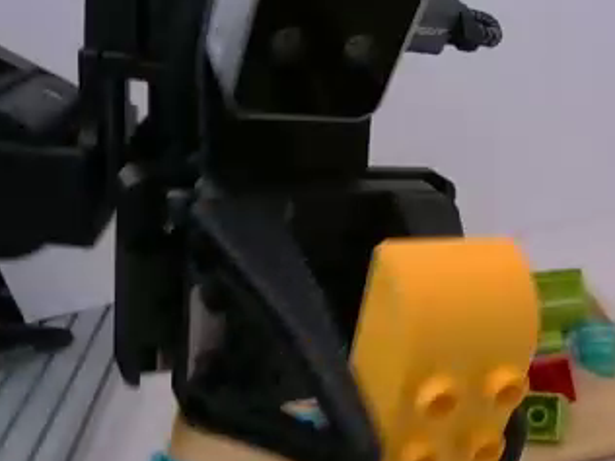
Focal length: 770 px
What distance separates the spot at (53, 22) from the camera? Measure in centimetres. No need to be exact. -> 74 centimetres
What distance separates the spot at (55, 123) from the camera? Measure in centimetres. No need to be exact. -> 27 centimetres
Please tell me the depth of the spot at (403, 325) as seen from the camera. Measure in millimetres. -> 140 millimetres
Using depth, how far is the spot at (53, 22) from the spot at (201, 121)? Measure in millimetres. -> 594 millimetres
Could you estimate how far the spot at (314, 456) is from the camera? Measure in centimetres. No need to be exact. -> 16 centimetres
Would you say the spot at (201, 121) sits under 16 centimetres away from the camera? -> No
